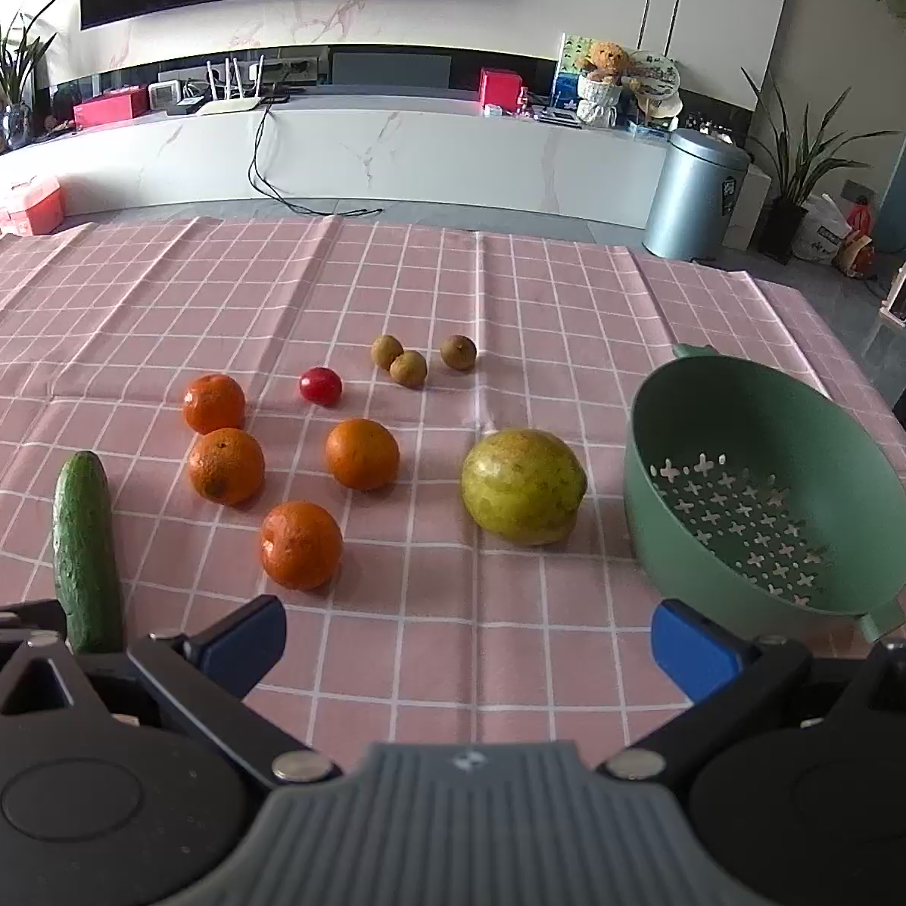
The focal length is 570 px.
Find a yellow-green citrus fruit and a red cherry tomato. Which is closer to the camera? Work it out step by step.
Yellow-green citrus fruit: pixel (522, 485), depth ≈ 29.5 cm
Red cherry tomato: pixel (319, 384), depth ≈ 38.4 cm
Depths: 29.5 < 38.4
Closer to the camera: yellow-green citrus fruit
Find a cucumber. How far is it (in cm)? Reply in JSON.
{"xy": [87, 548], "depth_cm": 25.6}
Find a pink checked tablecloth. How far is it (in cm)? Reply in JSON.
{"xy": [100, 321], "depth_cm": 44.9}
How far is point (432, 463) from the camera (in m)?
0.370
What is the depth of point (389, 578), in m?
0.310
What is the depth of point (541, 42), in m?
1.487
